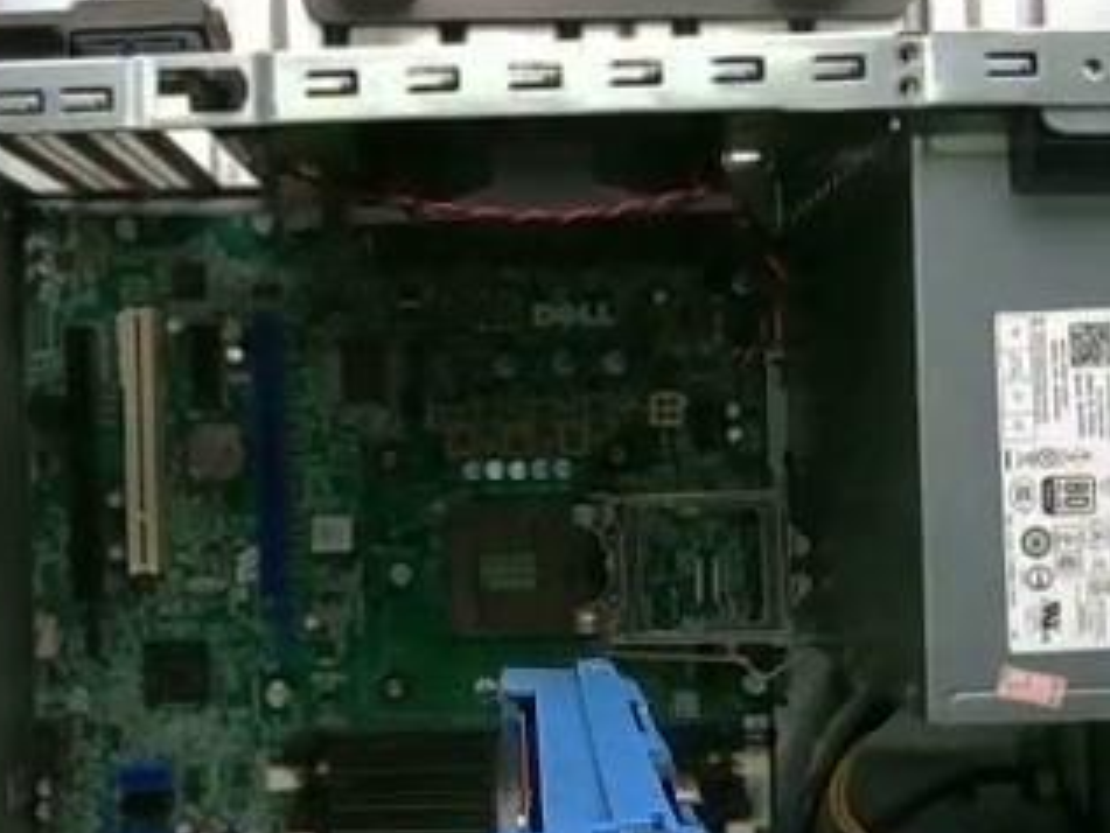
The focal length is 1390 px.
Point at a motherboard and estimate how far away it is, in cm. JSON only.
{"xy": [362, 467], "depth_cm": 45.6}
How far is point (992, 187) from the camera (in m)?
0.314
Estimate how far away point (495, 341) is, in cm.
45.5
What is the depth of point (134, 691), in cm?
45.5
